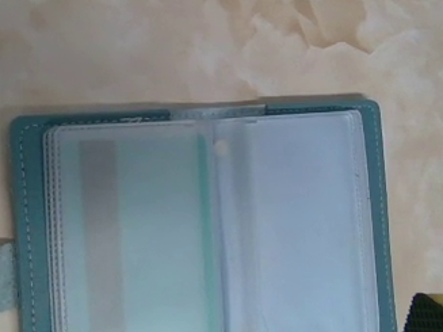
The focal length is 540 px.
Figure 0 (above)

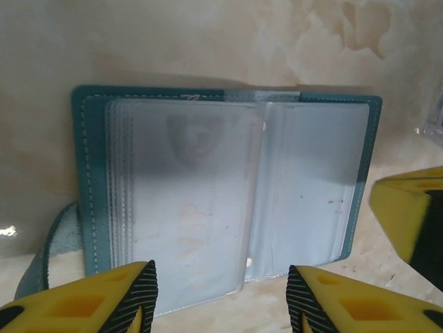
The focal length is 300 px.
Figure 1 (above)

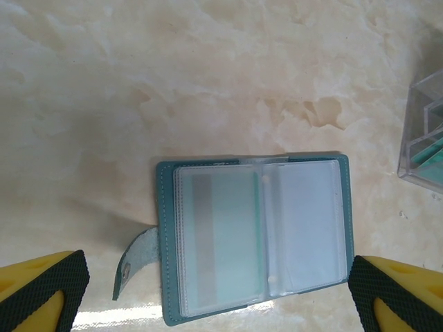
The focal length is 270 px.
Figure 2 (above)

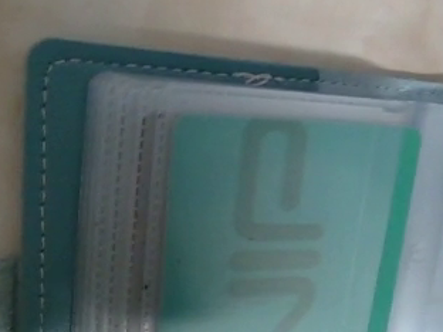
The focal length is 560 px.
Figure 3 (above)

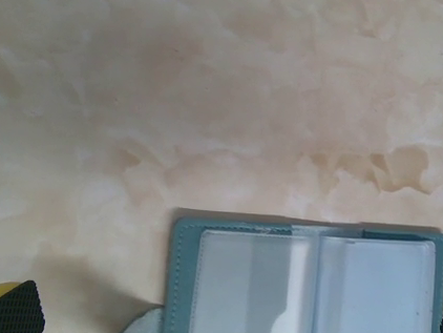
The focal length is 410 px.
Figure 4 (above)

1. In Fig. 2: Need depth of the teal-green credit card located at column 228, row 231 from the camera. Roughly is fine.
The teal-green credit card located at column 228, row 231 appears at a camera distance of 0.18 metres.
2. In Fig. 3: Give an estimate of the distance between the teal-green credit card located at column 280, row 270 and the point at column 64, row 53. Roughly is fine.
The Euclidean distance from the teal-green credit card located at column 280, row 270 to the point at column 64, row 53 measures 0.06 metres.
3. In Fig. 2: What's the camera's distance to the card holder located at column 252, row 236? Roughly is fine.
In camera coordinates, the card holder located at column 252, row 236 has a depth of 0.19 metres.
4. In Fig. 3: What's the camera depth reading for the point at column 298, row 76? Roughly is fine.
Measured from the camera, the point at column 298, row 76 is 0.12 metres away.
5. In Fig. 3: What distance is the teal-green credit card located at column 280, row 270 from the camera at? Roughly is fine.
The range from the camera to the teal-green credit card located at column 280, row 270 is 0.12 metres.
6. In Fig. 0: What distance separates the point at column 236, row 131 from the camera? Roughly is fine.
As far as I can tell, the point at column 236, row 131 is 0.20 metres from the camera.
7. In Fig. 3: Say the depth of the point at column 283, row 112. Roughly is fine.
Measured from the camera, the point at column 283, row 112 is 0.11 metres away.
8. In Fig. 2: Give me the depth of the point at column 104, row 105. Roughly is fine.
The distance between the lens and the point at column 104, row 105 is 0.17 metres.
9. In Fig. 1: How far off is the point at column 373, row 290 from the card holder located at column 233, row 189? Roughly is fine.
As the crow flies, the card holder located at column 233, row 189 to the point at column 373, row 290 is 0.07 metres.
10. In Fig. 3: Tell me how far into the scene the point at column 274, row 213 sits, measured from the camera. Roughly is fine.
The point at column 274, row 213 is at a depth of 0.11 metres.
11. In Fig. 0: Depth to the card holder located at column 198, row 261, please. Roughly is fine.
In camera coordinates, the card holder located at column 198, row 261 has a depth of 0.20 metres.
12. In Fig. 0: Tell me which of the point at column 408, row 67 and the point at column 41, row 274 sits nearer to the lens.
Comparing the point at column 408, row 67 and the point at column 41, row 274, the smaller distance from the camera belongs to the point at column 41, row 274.
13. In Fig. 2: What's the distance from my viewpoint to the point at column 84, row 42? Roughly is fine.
Looking through the camera, the point at column 84, row 42 is about 0.16 metres away.
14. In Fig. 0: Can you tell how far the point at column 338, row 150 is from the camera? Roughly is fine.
The z-distance from the camera to the point at column 338, row 150 is 0.23 metres.
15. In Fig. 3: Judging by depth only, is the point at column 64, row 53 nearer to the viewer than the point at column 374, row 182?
yep
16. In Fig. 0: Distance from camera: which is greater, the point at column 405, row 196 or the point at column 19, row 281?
Between the point at column 405, row 196 and the point at column 19, row 281, the one lying at greater depth is the point at column 405, row 196.
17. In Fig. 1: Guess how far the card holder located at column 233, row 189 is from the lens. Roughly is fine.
Seen from the camera, the card holder located at column 233, row 189 lies at a depth of 0.13 metres.
